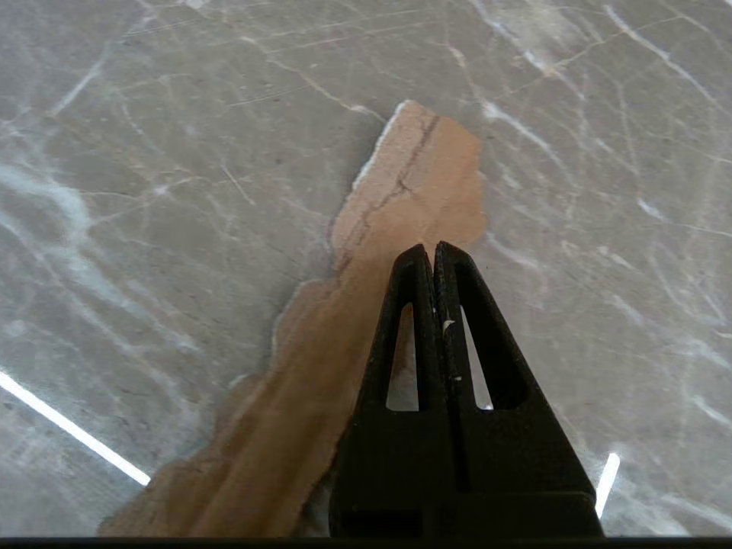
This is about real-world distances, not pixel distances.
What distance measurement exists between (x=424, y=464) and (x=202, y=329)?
0.06 m

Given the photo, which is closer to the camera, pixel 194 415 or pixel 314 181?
pixel 194 415

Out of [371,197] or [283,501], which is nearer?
[283,501]

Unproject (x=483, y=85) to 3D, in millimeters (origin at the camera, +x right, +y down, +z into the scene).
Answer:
(38, -60, 155)

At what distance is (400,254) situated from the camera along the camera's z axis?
11.8cm

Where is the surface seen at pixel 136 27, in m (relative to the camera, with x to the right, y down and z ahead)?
(-0.060, -0.065, 0.132)

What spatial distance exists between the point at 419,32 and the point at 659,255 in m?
0.10

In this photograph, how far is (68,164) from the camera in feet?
0.38

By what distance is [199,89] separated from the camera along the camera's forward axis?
130mm

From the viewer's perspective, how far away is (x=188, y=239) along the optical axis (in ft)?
0.38

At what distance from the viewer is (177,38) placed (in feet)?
0.44

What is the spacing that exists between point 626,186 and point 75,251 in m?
0.16

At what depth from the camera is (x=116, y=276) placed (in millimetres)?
110

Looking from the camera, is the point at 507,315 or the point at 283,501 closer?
the point at 283,501

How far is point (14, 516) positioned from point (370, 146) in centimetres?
11.2

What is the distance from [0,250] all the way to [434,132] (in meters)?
0.11

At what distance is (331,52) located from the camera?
14.5 centimetres

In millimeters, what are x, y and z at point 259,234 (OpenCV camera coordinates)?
(-26, -10, 121)

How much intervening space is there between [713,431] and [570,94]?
0.11m

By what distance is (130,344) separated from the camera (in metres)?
0.11

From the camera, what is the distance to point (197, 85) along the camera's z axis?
0.13 meters
